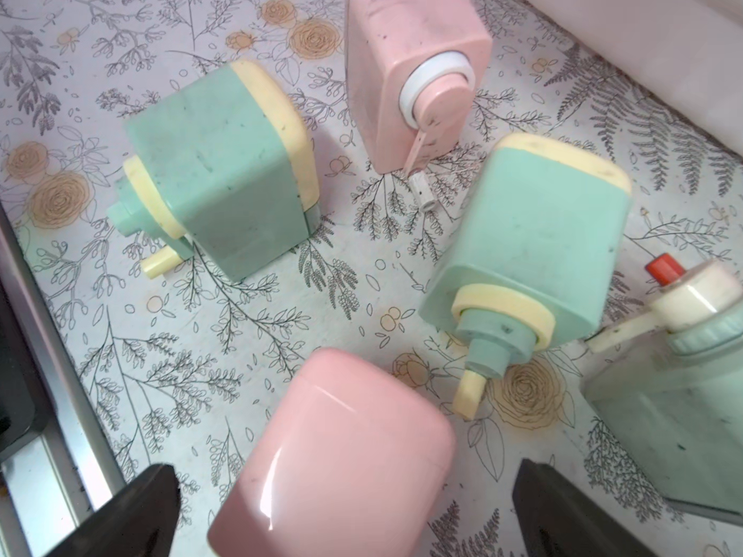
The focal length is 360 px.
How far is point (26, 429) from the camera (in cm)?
16.9
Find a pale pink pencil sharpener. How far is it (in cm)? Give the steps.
Position in the image: (317, 526)
Edge pixels: (254, 449), (418, 539)
Size in pixels = √((418 - 254)² + (539 - 449)²) = 187 px
Physical size ≈ 5.1 cm
Distance = focal length × physical size / size in pixels = 360 × 5.1 / 187 = 9.8 cm
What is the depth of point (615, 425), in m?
0.16
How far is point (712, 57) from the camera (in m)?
0.20
